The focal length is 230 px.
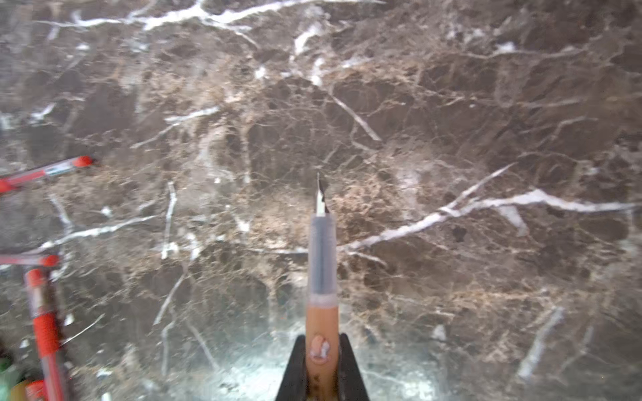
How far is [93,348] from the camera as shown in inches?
7.06

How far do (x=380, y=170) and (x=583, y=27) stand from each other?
0.448ft

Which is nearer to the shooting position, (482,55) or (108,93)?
(482,55)

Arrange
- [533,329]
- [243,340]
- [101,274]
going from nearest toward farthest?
[533,329] → [243,340] → [101,274]

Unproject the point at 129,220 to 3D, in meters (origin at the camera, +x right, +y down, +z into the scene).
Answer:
(-0.153, 0.015, 0.181)

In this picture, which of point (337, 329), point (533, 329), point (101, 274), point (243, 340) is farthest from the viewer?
point (101, 274)

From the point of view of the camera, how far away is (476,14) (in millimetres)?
141

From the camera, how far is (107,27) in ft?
0.655

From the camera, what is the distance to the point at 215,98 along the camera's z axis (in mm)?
173

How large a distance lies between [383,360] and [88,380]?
0.231m

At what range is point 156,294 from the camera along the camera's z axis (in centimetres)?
17.2

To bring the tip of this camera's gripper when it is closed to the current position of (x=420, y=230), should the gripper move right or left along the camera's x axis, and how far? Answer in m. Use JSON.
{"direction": "right", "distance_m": 0.064}

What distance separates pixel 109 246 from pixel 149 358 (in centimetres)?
8.9

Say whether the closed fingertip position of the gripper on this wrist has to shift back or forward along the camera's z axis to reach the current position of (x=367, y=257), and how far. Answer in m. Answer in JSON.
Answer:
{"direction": "forward", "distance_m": 0.049}

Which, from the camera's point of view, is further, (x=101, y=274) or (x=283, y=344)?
(x=101, y=274)

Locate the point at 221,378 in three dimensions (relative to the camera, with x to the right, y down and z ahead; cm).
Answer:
(-6.9, 11.7, 15.7)

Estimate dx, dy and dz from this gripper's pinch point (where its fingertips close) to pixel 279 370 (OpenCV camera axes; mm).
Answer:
(-26, 56, 55)

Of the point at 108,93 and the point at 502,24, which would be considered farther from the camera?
the point at 108,93

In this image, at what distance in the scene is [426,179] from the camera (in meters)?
0.140

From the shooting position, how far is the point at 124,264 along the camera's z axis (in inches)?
7.05

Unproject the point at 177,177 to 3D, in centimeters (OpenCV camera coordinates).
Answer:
(-11.0, -1.7, 17.5)

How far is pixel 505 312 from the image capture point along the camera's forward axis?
0.128 metres

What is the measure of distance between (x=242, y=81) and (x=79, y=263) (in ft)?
0.645

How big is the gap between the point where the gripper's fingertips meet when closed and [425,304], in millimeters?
78

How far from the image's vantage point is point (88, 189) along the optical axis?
0.191 meters

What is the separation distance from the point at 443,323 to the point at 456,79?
14.0 centimetres

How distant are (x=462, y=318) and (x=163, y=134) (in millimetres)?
243
